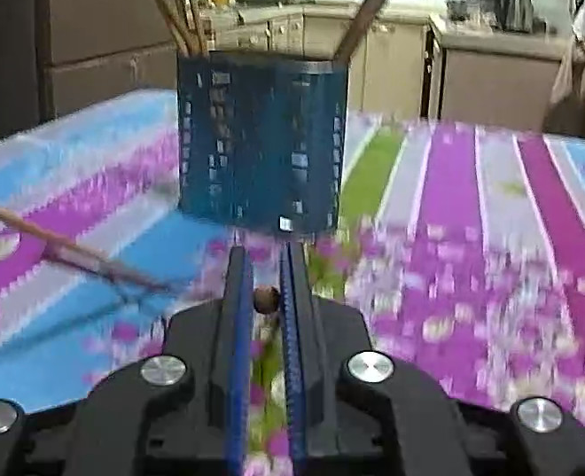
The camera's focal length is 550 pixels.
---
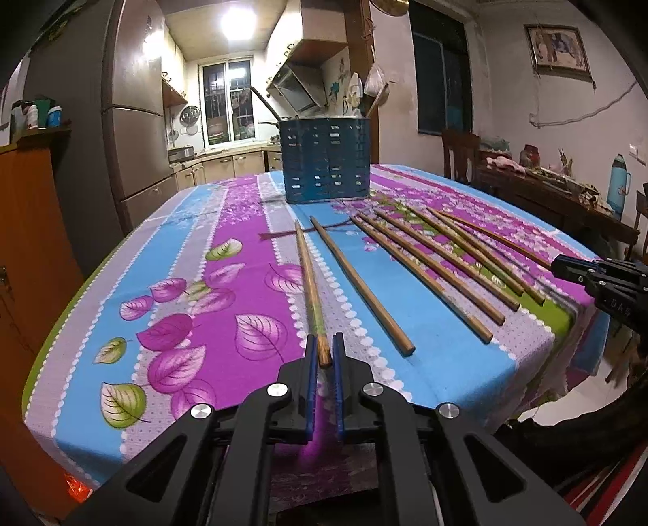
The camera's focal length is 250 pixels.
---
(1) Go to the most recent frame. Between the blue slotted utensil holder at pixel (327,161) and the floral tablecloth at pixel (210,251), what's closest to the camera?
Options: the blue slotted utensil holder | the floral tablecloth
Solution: the floral tablecloth
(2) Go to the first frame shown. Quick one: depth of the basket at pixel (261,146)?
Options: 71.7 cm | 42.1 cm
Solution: 42.1 cm
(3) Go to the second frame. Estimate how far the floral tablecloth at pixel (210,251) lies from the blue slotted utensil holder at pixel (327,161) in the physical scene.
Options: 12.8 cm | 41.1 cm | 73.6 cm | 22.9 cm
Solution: 22.9 cm
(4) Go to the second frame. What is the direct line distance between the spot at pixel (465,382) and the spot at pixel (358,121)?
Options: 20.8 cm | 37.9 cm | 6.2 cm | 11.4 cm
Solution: 37.9 cm
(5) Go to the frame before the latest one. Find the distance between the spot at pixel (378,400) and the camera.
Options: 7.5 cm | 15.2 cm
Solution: 7.5 cm
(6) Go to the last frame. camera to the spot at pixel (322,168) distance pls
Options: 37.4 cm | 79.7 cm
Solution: 37.4 cm
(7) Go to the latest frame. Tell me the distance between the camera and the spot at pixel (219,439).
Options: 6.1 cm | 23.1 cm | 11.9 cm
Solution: 6.1 cm
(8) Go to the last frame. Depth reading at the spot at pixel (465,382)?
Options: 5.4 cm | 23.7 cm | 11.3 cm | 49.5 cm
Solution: 11.3 cm
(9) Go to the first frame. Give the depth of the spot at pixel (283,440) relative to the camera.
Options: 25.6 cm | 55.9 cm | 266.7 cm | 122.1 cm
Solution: 25.6 cm
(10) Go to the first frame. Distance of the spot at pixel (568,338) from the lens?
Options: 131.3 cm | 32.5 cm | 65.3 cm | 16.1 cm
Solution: 32.5 cm
